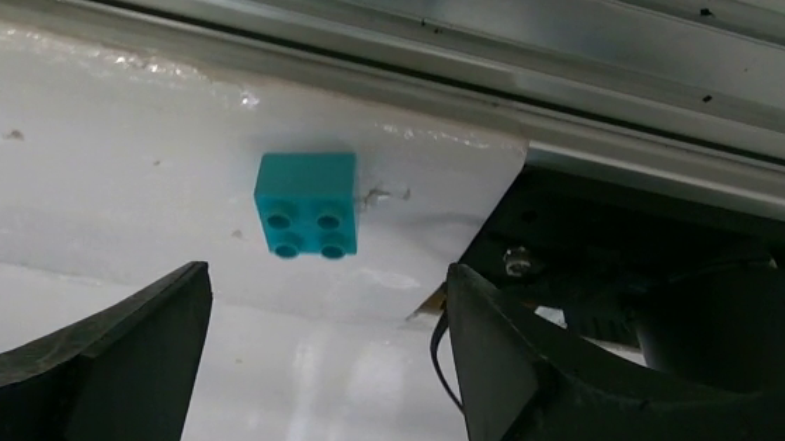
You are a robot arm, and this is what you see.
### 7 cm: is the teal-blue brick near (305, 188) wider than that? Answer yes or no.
No

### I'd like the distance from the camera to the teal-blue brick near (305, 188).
0.173 m

